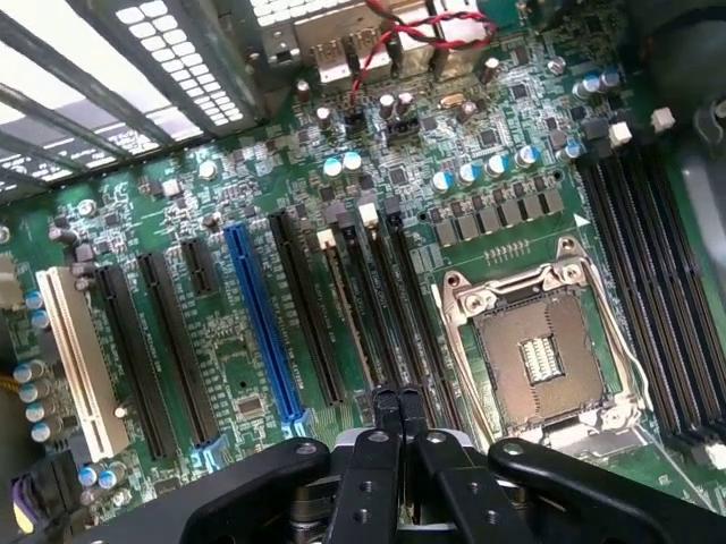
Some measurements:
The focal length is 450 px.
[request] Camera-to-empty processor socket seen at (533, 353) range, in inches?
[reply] 8.1
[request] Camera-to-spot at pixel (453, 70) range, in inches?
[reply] 7.9
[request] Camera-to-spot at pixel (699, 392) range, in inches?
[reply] 8.0
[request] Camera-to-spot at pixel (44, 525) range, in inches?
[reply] 6.1
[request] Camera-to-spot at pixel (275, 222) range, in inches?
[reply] 7.7
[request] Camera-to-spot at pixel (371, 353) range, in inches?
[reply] 8.1
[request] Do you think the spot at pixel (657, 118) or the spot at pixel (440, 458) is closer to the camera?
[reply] spot at pixel (440, 458)
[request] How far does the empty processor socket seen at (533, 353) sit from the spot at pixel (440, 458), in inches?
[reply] 4.8
